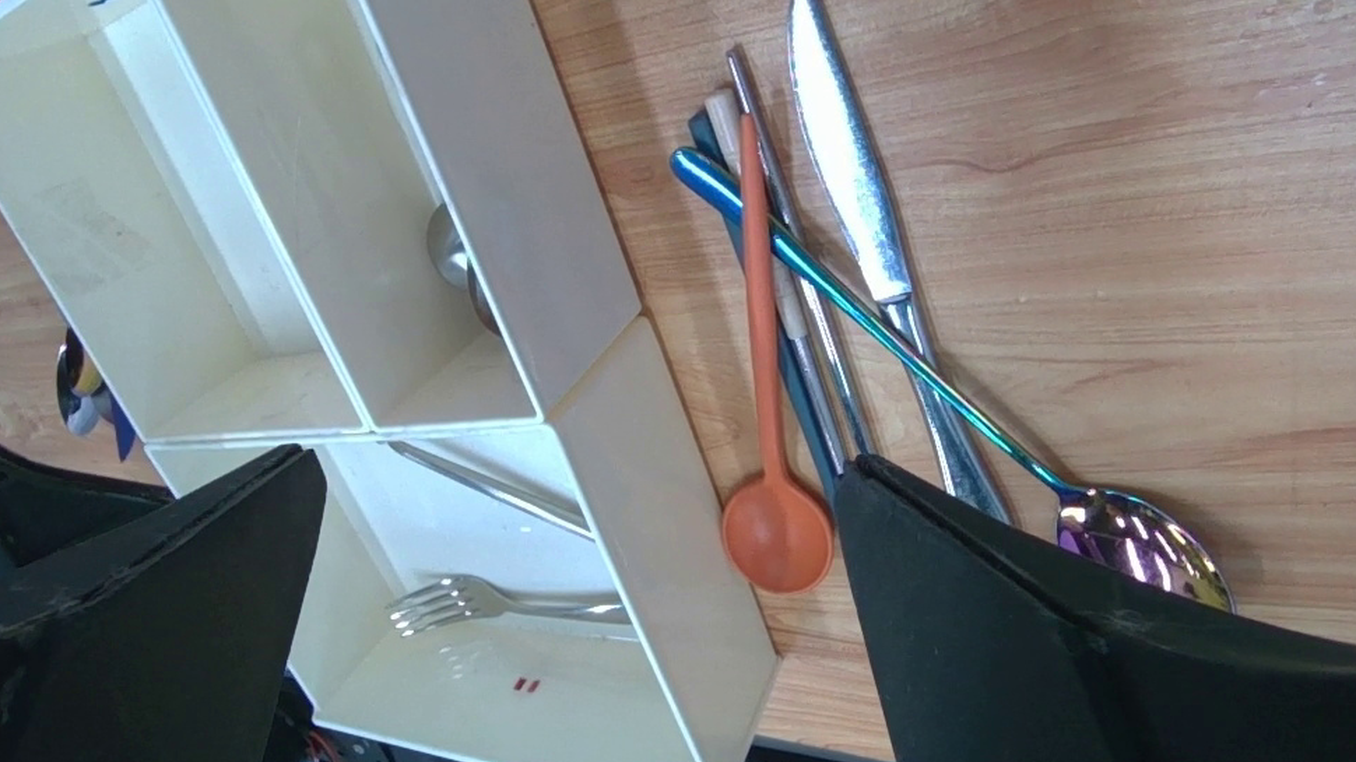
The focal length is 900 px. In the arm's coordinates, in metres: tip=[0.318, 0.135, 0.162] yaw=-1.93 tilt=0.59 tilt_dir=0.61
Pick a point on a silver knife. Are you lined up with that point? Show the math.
Silver knife: pixel (833, 125)
Where the gripper would land: (823, 175)
Offset right in the picture: about 0.001 m
Offset up in the picture: about 0.015 m
Picture right, in the arm's axes = (cos(yaw), sin(yaw)) = (cos(-1.93), sin(-1.93)) = (-0.352, -0.936)
Picture up, in the arm's axes = (-sin(yaw), cos(yaw)) = (0.936, -0.352)
Move = offset right * picture right + offset up * picture up = 0.001 * (-0.352, -0.936) + 0.015 * (0.936, -0.352) = (0.014, -0.006) m
New position = tip + move = (0.318, 0.135) + (0.014, -0.006) = (0.332, 0.129) m
Distance to move = sqrt(0.014^2 + (-0.006)^2) = 0.015 m
Lined up (within 0.02 m)? 0.015 < 0.02, so yes
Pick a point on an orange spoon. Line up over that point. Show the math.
Orange spoon: pixel (777, 523)
Where the gripper would land: (823, 175)
Offset right in the picture: about 0.000 m
Offset up in the picture: about -0.129 m
Picture right, in the arm's axes = (cos(yaw), sin(yaw)) = (cos(-1.93), sin(-1.93)) = (-0.352, -0.936)
Picture up, in the arm's axes = (-sin(yaw), cos(yaw)) = (0.936, -0.352)
Move = offset right * picture right + offset up * picture up = 0.000 * (-0.352, -0.936) + (-0.129) * (0.936, -0.352) = (-0.121, 0.045) m
New position = tip + move = (0.318, 0.135) + (-0.121, 0.045) = (0.197, 0.180) m
Distance to move = sqrt((-0.121)^2 + 0.045^2) = 0.129 m
Lined up before moving (within 0.02 m)? 0.129 >= 0.02, so no
